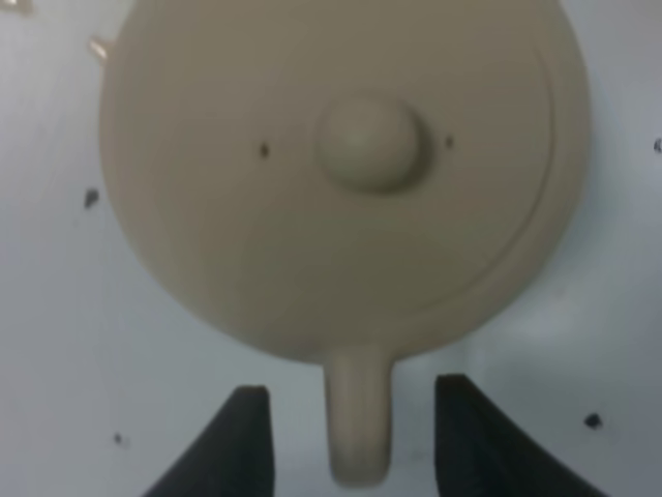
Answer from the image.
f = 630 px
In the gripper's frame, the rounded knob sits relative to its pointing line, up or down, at five centimetres up.
